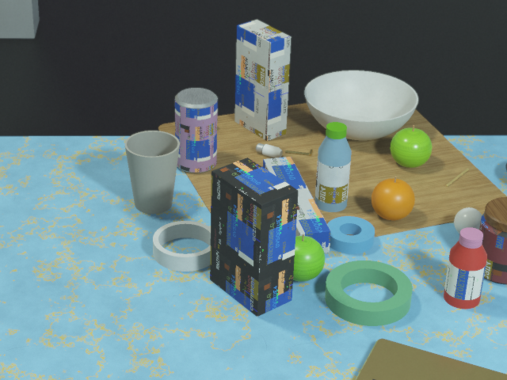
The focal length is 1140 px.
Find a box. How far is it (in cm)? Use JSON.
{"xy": [262, 79], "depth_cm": 185.1}
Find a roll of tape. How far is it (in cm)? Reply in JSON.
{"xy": [353, 241], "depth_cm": 161.4}
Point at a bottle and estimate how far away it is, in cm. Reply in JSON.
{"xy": [466, 270], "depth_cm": 148.9}
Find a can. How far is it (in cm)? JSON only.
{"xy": [196, 130], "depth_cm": 175.5}
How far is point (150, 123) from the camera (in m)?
3.440
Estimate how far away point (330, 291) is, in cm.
150.5
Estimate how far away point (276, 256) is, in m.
1.465
